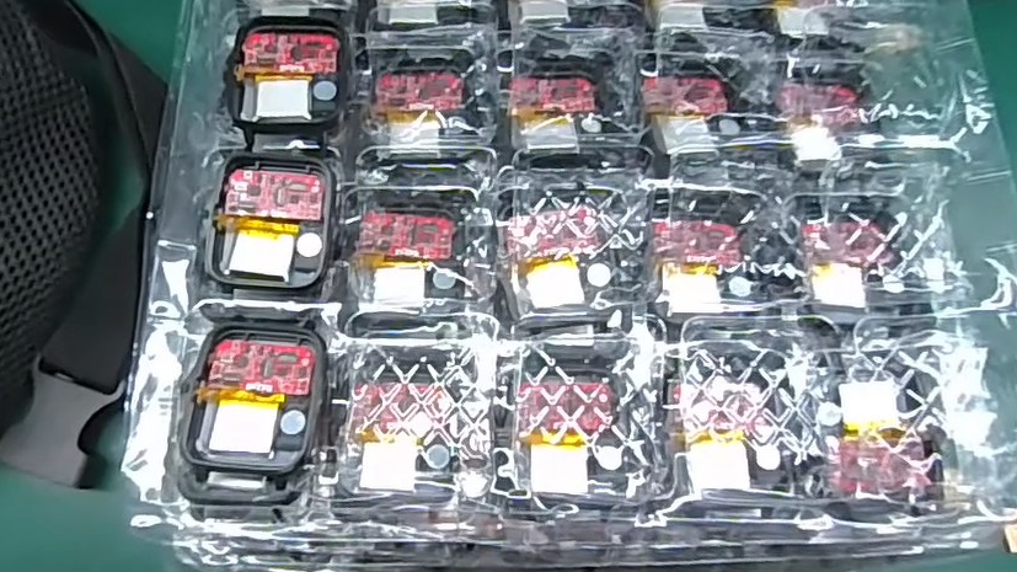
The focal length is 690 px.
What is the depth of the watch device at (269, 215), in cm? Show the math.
Edges: (269, 159), (269, 288)
Physical span ≈ 4.1 cm
Span in pixels = 288 - 159 = 129 px
Distance from the camera = focal length * physical span / span in pixels = 690 * 4.1 / 129 = 21.9 cm
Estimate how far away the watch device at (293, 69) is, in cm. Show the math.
Edges: (230, 76), (343, 76)
Physical span ≈ 3.8 cm
Span in pixels = 343 - 230 = 113 px
Distance from the camera = focal length * physical span / span in pixels = 690 * 3.8 / 113 = 23.2 cm
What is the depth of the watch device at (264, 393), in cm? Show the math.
Edges: (255, 329), (255, 473)
Physical span ≈ 4.2 cm
Span in pixels = 473 - 329 = 144 px
Distance from the camera = focal length * physical span / span in pixels = 690 * 4.2 / 144 = 20.1 cm
